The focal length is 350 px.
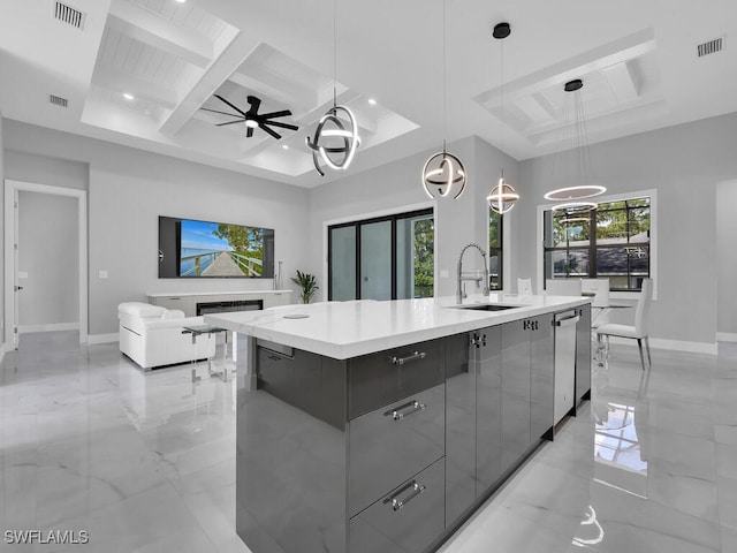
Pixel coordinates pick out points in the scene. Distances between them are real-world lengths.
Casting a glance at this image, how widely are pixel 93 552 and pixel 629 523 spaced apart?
2.17m

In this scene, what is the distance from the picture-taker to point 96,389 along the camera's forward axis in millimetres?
3248

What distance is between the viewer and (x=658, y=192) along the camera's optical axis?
5.21m

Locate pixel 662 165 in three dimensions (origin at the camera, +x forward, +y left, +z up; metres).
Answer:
(5.18, -4.31, 1.63)

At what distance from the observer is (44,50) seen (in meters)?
3.31

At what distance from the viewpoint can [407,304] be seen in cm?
216

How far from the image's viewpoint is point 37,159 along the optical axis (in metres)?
5.15

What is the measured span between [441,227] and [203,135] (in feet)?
14.3

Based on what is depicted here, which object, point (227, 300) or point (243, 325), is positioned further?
point (227, 300)

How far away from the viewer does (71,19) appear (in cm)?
293

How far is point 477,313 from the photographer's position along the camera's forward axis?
1676 millimetres

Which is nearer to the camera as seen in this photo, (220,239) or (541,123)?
(541,123)

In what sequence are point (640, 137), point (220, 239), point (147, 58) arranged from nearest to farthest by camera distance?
point (147, 58) < point (640, 137) < point (220, 239)

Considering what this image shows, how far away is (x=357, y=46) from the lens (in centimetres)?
335

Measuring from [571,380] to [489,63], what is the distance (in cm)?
311

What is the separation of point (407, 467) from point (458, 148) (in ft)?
17.3

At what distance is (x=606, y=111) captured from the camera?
5.12 m

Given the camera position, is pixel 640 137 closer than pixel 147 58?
No

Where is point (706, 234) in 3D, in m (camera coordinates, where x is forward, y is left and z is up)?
(4.83, -4.62, 0.58)

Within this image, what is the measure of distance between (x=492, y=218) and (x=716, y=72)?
299cm

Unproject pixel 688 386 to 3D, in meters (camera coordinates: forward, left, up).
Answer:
(3.38, -3.06, -1.05)

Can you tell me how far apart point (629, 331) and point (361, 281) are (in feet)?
15.2

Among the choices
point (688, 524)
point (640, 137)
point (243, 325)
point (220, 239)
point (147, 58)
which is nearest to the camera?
point (243, 325)
